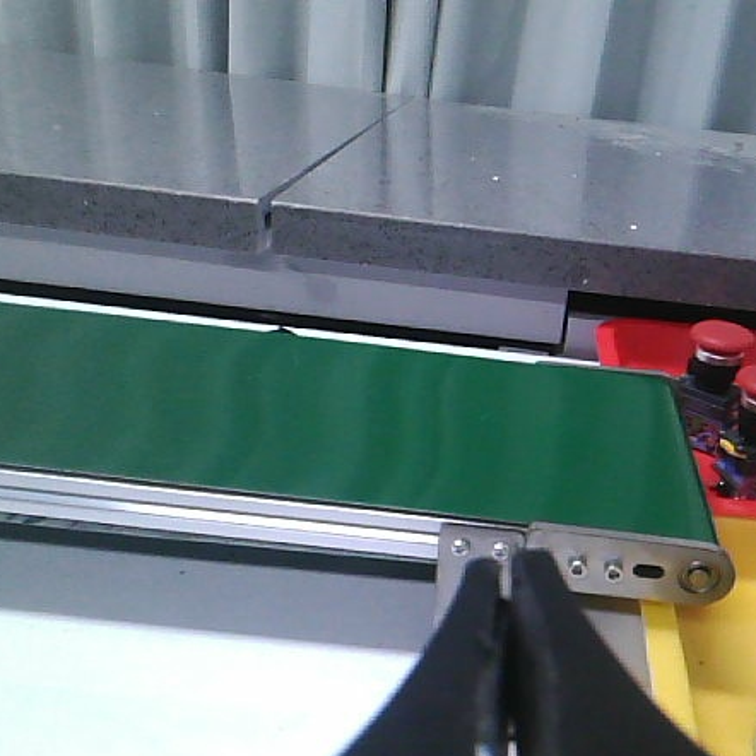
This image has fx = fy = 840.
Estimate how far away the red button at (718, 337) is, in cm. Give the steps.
Physical span: about 3.6 cm
Edges: (693, 337), (753, 337)
Span in pixels = 753 - 693 = 60 px
Distance from the camera = focal length * physical span / span in pixels = 840 * 3.6 / 60 = 50.4 cm
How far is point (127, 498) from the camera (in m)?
0.327
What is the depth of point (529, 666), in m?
0.087
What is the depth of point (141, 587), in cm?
37.4
